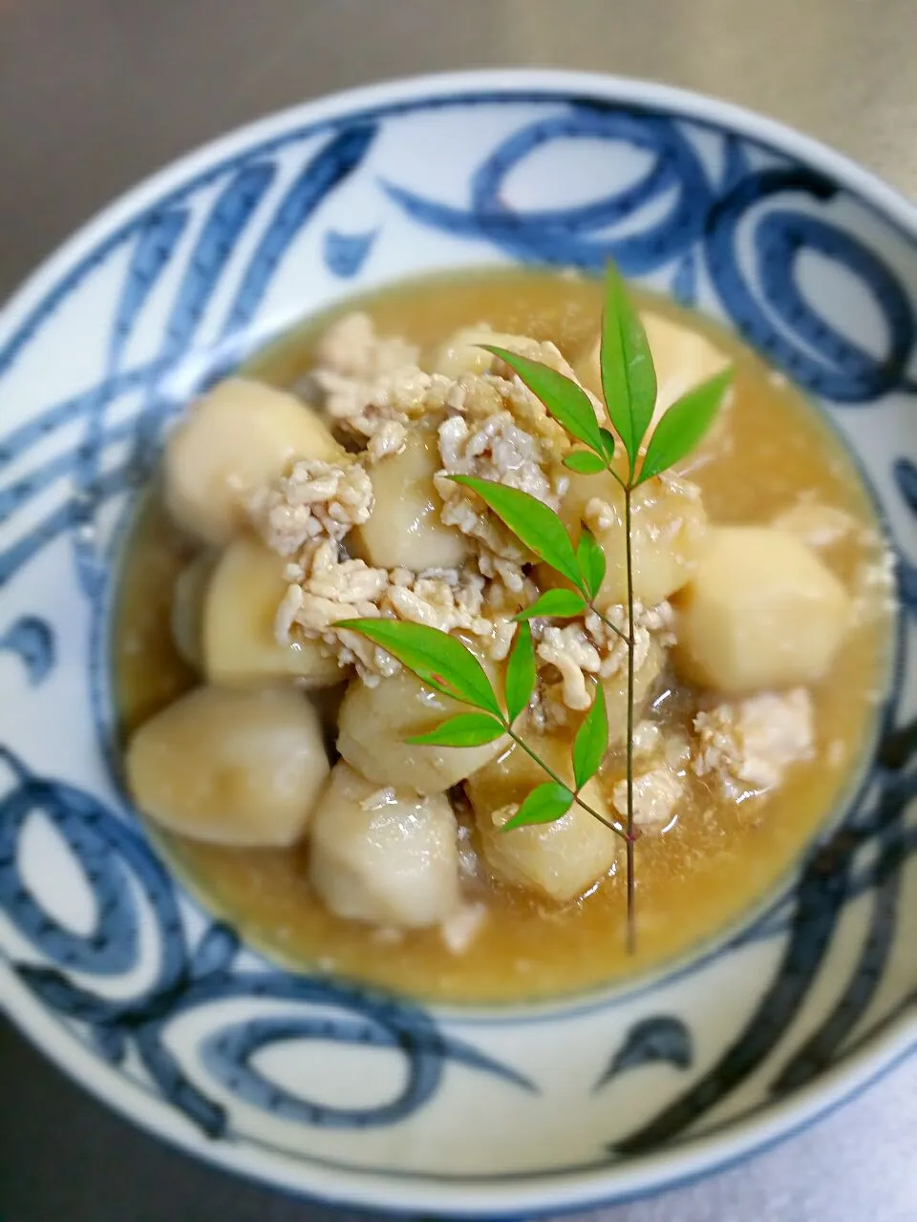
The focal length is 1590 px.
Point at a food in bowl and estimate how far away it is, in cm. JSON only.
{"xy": [433, 553], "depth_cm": 31.7}
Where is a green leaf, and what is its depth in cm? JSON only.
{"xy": [627, 367], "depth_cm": 28.3}
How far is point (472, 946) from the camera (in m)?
0.330
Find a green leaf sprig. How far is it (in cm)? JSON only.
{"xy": [563, 559], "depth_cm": 29.1}
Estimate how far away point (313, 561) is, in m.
0.317
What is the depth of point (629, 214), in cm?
38.6
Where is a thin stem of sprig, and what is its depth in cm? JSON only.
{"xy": [631, 724], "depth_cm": 31.4}
